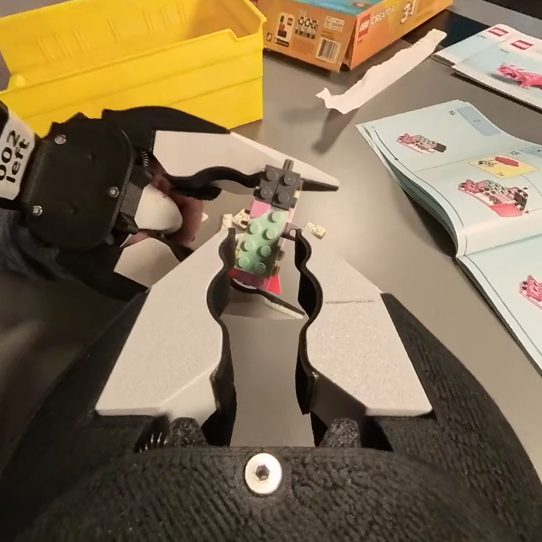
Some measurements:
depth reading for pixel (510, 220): 9.2 inches
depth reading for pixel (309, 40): 15.6 inches
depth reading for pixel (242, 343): 8.7 inches
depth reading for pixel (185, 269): 4.1 inches
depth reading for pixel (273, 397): 7.9 inches
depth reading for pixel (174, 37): 16.5 inches
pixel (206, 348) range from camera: 3.1 inches
